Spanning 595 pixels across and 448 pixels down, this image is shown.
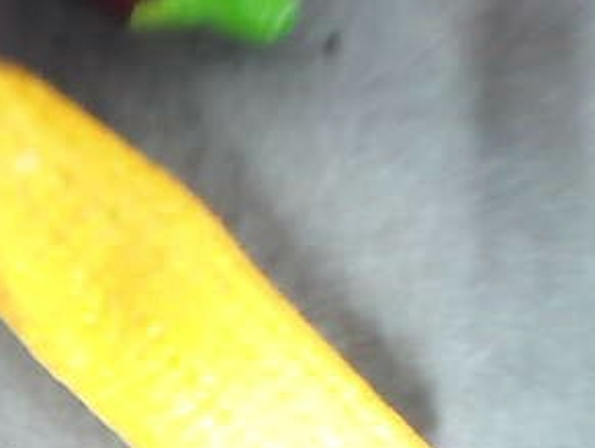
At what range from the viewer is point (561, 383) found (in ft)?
0.696

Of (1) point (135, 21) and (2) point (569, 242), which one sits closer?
(1) point (135, 21)

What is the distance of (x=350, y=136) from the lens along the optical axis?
0.196 m

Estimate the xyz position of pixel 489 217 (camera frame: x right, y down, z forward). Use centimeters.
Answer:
(4.3, -0.1, 20.5)

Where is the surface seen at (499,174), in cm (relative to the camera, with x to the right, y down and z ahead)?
(4.5, -1.1, 20.5)

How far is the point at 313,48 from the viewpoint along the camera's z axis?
193 mm

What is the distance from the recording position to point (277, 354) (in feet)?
0.520

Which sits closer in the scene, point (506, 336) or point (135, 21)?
point (135, 21)

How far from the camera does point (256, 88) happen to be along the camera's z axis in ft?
0.626

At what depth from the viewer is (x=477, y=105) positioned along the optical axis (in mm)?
203

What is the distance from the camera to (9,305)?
6.18 inches

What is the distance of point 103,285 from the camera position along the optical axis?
0.152 m

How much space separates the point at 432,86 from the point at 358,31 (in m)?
0.020

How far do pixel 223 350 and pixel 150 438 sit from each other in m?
0.020

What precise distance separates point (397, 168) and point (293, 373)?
59mm

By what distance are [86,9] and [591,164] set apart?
11.4cm

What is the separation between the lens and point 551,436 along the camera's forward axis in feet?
0.697

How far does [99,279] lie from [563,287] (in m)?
0.111

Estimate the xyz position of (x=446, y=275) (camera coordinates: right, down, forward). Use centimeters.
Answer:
(3.3, 1.1, 20.3)
